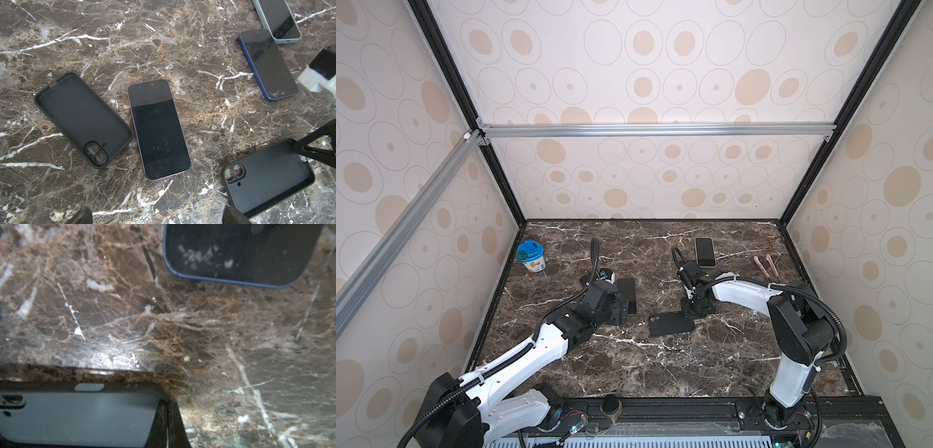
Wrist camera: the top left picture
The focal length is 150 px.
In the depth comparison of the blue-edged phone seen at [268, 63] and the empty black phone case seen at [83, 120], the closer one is the empty black phone case.
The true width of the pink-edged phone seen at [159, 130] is 0.07 metres.
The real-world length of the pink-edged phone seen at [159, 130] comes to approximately 0.15 metres.
